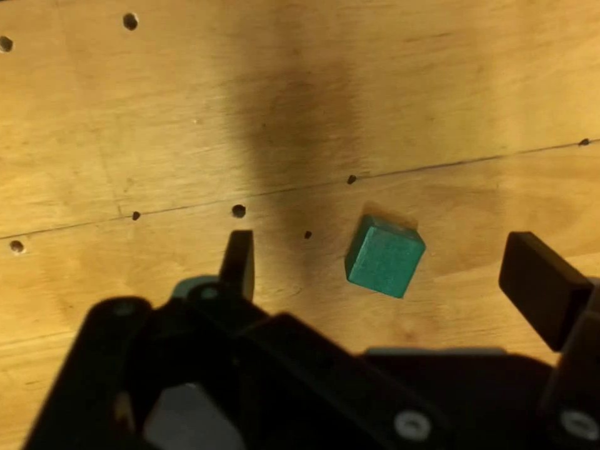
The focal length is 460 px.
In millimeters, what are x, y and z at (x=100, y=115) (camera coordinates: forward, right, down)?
(296, -129, -71)

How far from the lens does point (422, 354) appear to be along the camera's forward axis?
0.315ft

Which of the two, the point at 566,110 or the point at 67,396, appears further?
the point at 566,110

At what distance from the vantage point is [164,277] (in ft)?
1.06

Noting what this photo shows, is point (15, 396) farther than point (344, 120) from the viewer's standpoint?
Yes

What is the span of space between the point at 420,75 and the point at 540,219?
12.7 cm

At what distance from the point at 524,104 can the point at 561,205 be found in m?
0.07

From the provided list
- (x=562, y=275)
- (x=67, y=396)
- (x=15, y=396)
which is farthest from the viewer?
(x=15, y=396)

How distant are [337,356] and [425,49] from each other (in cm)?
24.9

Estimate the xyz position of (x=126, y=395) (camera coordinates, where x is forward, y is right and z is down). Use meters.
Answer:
(0.082, -0.031, 0.031)

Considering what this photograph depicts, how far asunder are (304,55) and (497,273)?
197 millimetres

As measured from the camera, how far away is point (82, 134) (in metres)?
0.30

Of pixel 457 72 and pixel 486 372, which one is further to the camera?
pixel 457 72

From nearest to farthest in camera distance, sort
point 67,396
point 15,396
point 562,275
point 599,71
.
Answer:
point 67,396 < point 562,275 < point 599,71 < point 15,396

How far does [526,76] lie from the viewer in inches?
11.29

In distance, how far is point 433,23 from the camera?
0.28m

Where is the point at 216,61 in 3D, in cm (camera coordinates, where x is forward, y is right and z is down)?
(28.7, -5.2, -10.2)

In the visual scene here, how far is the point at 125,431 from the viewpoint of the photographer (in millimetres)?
75

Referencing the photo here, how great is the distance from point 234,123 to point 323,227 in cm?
9.1

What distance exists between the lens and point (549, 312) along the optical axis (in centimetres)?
13.3

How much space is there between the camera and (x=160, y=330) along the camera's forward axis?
0.355 ft

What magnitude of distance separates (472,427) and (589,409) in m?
0.02

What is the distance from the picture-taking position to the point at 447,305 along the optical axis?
0.33m
